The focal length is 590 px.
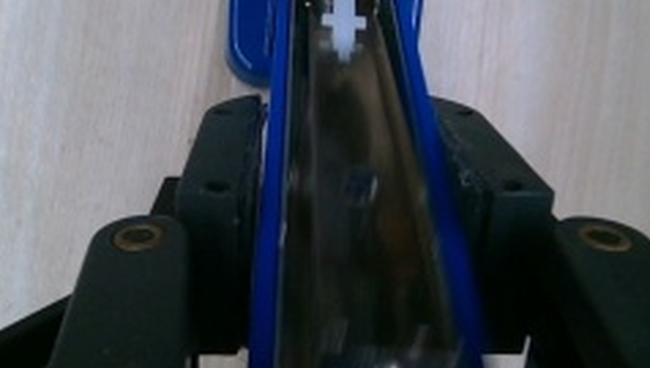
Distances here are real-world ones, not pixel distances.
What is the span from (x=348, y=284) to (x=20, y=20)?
0.426 ft

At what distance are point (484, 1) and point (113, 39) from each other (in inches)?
3.99

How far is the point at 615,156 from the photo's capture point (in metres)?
0.164

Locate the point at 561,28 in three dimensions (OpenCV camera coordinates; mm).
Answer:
(65, -43, 165)

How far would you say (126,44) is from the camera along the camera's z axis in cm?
15.3

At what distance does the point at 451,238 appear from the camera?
72 millimetres

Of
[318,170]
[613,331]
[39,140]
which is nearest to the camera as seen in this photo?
[613,331]

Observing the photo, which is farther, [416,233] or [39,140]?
[39,140]

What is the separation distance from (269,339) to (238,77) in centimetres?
9.8

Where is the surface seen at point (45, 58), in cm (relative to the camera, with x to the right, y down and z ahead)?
(-7.4, -3.3, 15.1)

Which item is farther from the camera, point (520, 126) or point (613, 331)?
point (520, 126)

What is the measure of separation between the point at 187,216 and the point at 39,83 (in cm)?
10.4

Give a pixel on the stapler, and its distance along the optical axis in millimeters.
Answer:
(361,271), 69 millimeters

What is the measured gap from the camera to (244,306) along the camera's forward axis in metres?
0.072

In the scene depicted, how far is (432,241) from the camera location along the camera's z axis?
71 millimetres

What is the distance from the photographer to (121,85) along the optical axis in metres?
0.153

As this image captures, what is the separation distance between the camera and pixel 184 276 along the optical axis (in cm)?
6.1

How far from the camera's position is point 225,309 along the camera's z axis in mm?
72
